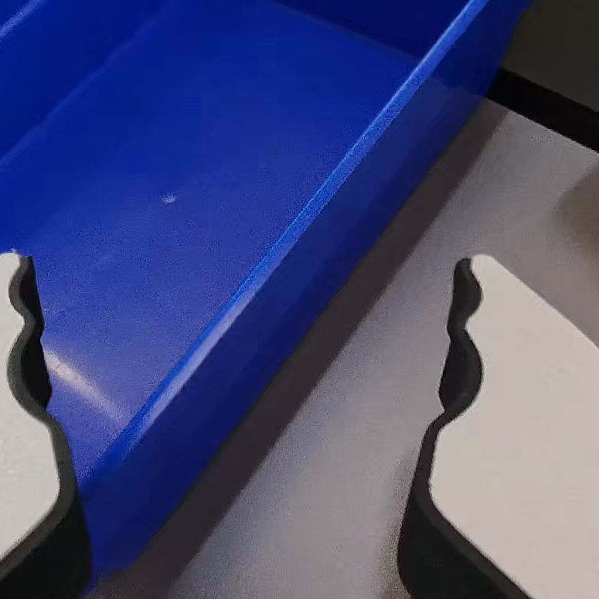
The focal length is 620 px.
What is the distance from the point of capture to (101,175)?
0.29 metres

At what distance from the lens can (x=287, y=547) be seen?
0.723ft

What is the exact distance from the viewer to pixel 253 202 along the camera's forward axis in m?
0.28

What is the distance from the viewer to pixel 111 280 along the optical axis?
26.9 cm
